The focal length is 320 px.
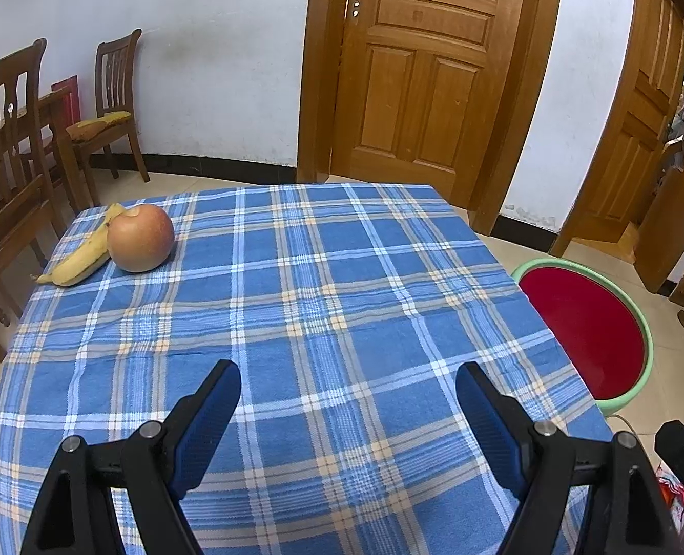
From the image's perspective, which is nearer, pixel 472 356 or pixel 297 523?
pixel 297 523

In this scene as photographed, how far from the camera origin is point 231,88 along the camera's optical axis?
1235mm

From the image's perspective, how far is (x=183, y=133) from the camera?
4.713 ft

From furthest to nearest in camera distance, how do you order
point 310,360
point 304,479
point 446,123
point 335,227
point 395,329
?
point 446,123
point 335,227
point 395,329
point 310,360
point 304,479

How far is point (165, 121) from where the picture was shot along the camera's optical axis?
1.400m

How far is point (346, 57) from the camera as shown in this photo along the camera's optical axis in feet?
4.090

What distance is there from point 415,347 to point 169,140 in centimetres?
182.2

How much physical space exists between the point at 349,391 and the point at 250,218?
0.793ft

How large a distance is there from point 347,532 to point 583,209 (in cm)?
160.6

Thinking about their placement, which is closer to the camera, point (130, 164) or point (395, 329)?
point (395, 329)

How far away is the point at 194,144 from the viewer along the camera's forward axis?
1476 mm

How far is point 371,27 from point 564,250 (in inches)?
57.64

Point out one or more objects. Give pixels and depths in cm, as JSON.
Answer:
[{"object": "apple", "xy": [141, 238], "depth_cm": 25.0}, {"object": "banana peel", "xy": [81, 261], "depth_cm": 24.7}, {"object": "tablecloth", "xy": [334, 299], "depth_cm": 28.1}]

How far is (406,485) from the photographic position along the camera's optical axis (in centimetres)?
16.7

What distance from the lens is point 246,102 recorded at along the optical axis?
4.184 ft

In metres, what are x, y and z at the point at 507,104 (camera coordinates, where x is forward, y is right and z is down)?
(1.095, 0.723, -0.768)

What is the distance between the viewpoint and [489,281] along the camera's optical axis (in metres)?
0.321

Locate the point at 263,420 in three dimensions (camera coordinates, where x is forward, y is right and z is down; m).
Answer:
(0.194, -0.054, 0.097)
